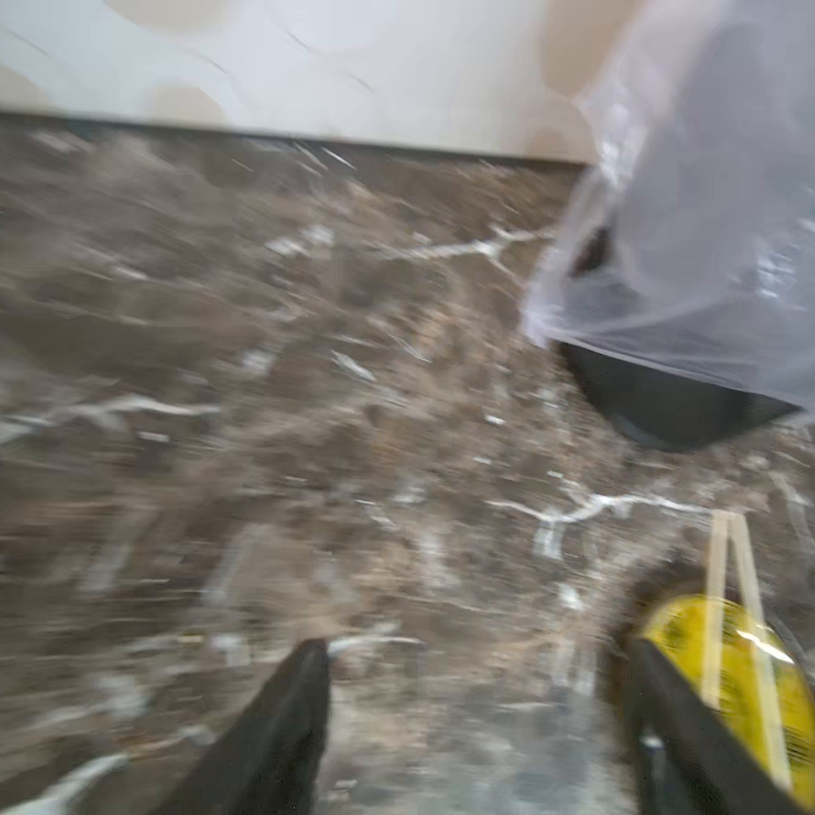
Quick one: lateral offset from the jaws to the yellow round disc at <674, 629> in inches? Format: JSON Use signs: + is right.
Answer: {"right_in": 5.2}
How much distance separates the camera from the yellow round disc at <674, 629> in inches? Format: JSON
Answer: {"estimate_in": 11.8}
